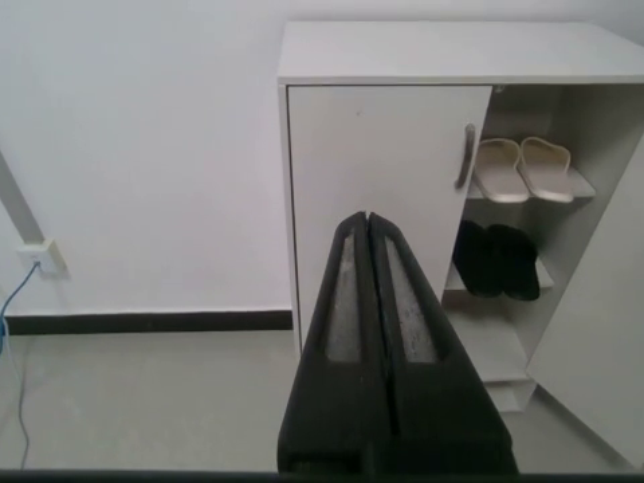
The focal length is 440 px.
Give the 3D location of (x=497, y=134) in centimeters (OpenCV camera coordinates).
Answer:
(33.5, -20.5, 83.9)

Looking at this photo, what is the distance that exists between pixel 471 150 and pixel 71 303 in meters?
1.01

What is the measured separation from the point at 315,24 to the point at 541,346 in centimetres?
70.7

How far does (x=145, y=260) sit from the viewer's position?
1.01 meters

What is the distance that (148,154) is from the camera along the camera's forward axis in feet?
2.78

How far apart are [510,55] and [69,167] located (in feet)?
2.59

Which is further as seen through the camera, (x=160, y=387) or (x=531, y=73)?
(x=160, y=387)

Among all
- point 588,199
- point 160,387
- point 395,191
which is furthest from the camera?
point 160,387

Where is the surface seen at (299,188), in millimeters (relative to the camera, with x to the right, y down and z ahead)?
(-29, -68, 571)

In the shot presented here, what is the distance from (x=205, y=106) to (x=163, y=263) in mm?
402

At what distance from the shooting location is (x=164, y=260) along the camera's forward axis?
1.02m

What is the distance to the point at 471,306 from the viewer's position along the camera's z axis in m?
1.05

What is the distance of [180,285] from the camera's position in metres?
1.06

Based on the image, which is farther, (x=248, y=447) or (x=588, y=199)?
(x=248, y=447)

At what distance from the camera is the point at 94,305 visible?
3.598 feet

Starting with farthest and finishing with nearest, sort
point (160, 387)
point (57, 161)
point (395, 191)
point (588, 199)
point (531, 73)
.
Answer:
point (160, 387)
point (57, 161)
point (588, 199)
point (395, 191)
point (531, 73)

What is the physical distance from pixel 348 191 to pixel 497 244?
1.407 ft

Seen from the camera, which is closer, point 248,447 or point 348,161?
point 348,161

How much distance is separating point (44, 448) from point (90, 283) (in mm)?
364

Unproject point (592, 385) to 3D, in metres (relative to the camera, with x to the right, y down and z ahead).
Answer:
(0.484, 0.258, 0.770)

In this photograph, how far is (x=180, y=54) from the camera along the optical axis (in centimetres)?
73.6

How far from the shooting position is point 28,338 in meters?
1.15

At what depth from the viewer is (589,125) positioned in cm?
70.1
